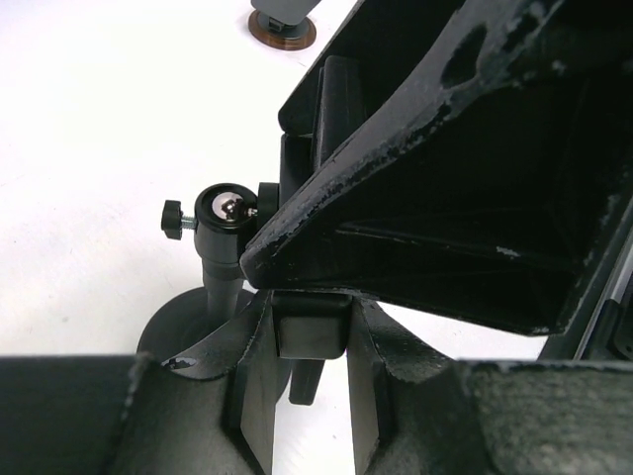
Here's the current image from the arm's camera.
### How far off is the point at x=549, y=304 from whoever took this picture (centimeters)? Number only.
8.3

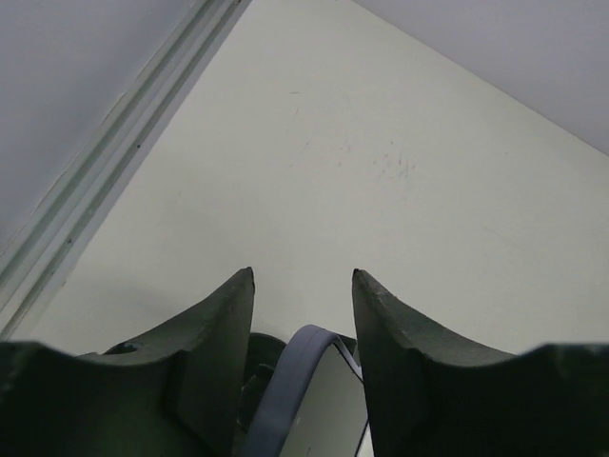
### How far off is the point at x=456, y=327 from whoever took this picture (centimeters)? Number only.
42.2

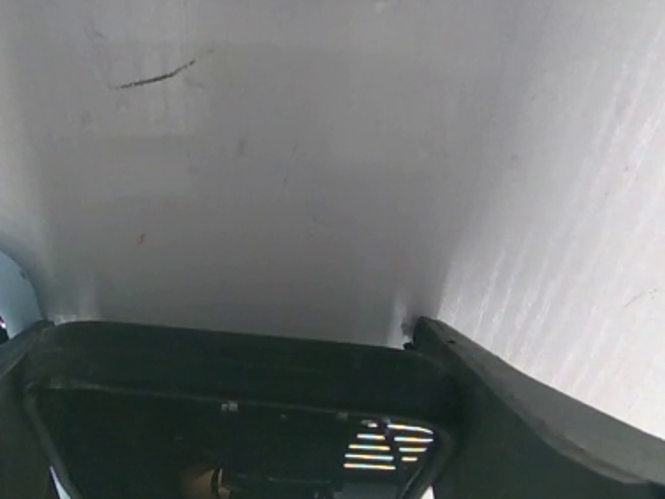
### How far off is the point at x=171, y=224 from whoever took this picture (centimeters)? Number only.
13.2

